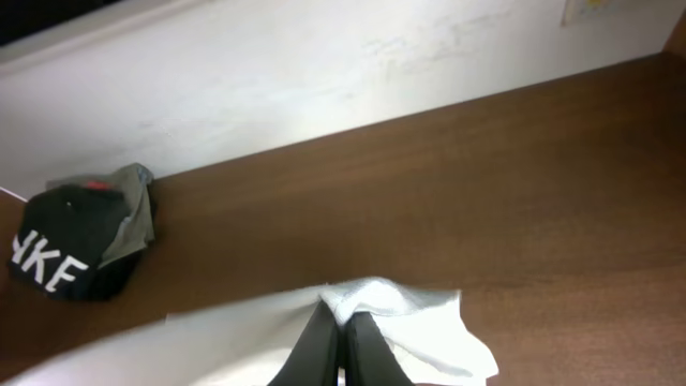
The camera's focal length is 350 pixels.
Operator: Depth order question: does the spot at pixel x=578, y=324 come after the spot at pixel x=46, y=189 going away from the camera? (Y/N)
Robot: N
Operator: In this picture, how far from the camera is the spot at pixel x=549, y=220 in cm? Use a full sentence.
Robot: As far as I can tell, the spot at pixel x=549, y=220 is 58.7cm from the camera.
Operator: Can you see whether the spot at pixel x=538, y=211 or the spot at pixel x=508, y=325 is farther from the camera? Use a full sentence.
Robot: Depth comparison of the spot at pixel x=538, y=211 and the spot at pixel x=508, y=325: the farther is the spot at pixel x=538, y=211.
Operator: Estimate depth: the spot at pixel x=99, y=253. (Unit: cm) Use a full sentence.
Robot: The spot at pixel x=99, y=253 lies at roughly 74.9cm from the camera.
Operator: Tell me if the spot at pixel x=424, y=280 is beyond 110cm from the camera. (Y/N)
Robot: N
